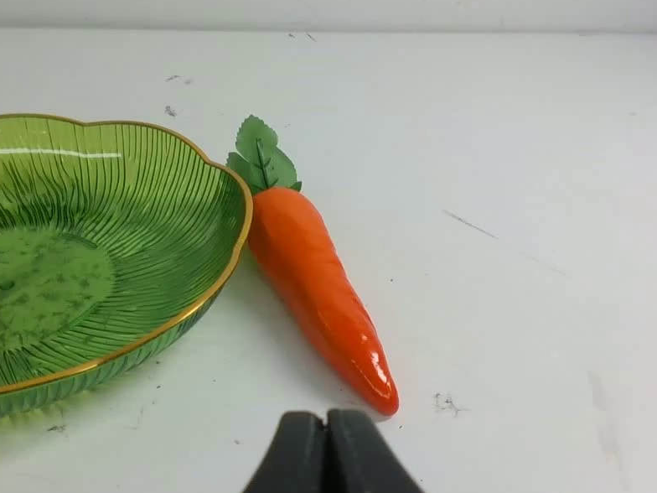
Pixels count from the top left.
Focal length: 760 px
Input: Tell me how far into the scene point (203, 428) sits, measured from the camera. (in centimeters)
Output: 31.3 centimeters
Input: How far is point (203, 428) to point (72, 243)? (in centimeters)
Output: 16.1 centimeters
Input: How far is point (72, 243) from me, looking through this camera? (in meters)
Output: 0.421 meters
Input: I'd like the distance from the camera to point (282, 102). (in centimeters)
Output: 59.8 centimeters
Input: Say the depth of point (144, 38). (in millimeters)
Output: 706 millimeters
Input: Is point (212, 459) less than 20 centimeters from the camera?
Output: no
